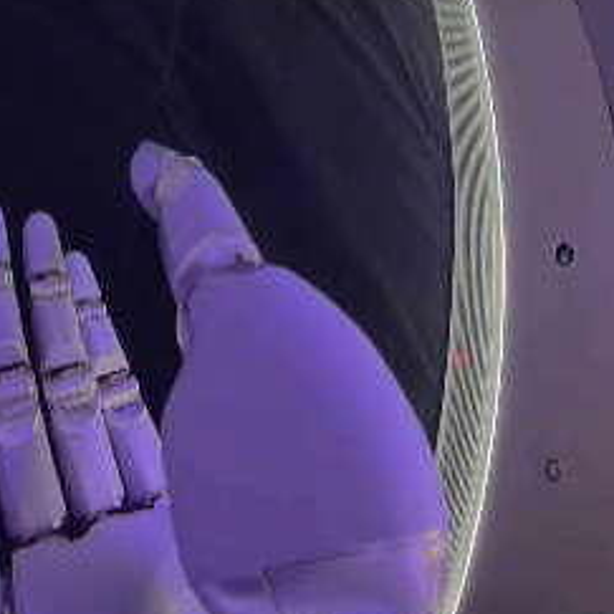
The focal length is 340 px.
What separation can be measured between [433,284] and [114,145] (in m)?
1.143

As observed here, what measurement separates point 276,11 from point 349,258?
0.533m

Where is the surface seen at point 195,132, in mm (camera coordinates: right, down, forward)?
(-195, -265, 579)

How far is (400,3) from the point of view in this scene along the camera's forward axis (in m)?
1.203

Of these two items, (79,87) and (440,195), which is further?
(440,195)

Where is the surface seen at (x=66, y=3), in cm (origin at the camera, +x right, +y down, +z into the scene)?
(-37.2, -43.6, 39.0)

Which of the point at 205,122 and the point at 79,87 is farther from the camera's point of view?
the point at 205,122

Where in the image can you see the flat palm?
(69, 539)

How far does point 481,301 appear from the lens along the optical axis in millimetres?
1513

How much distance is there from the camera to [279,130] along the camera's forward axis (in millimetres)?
727

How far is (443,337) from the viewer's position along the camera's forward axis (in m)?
1.378

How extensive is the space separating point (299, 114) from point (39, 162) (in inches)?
22.83

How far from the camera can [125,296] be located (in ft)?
1.602

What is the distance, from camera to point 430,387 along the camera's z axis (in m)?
1.316

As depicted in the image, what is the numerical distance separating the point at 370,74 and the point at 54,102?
0.908m

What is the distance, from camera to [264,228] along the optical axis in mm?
698

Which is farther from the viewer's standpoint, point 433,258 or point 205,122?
point 433,258

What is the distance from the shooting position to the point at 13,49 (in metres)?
0.333
